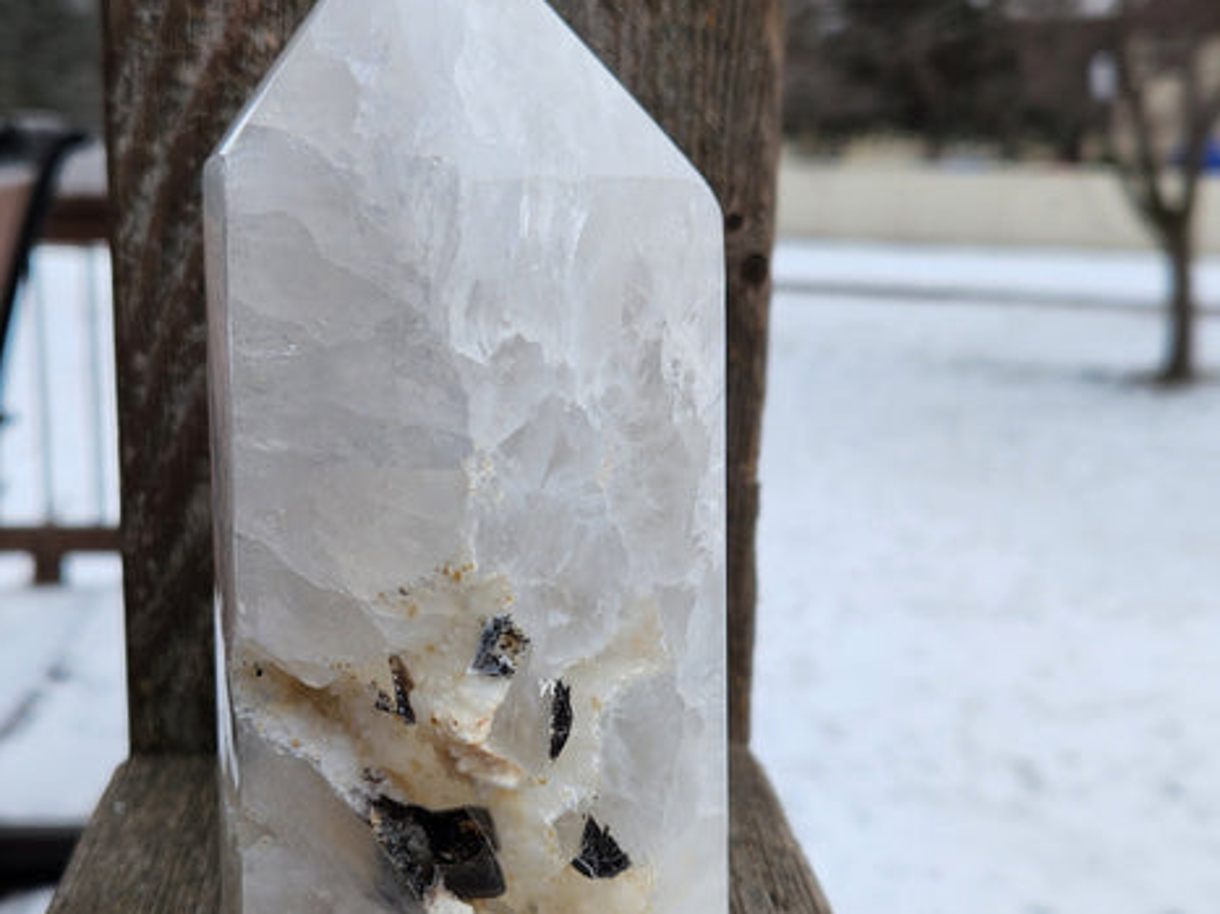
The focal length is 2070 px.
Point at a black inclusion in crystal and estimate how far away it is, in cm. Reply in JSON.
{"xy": [440, 847], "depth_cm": 23.0}
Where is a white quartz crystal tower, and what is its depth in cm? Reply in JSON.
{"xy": [468, 581], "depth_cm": 22.3}
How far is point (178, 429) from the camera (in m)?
0.320
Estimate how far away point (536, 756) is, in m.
0.231
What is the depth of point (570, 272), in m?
0.228
